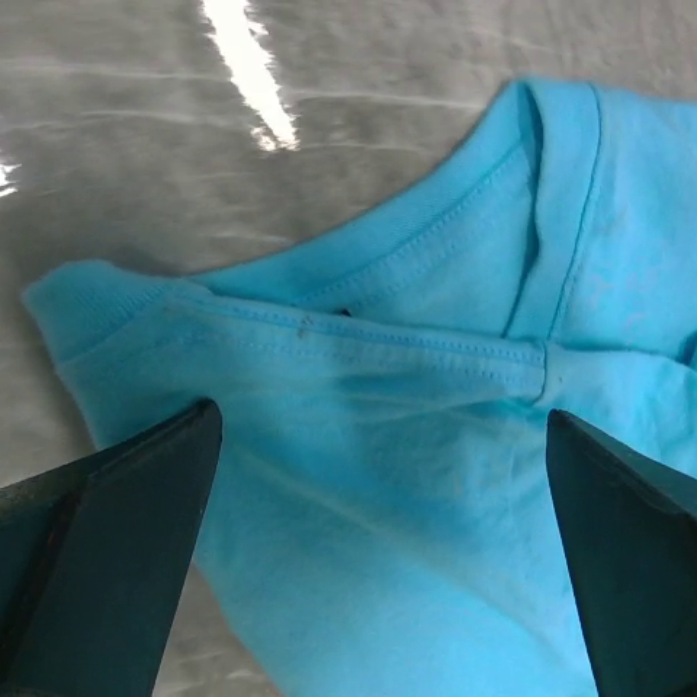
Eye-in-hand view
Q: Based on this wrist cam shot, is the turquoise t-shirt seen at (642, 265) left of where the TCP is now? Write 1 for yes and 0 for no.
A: 0
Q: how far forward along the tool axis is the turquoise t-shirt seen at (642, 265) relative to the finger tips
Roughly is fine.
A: 6 cm
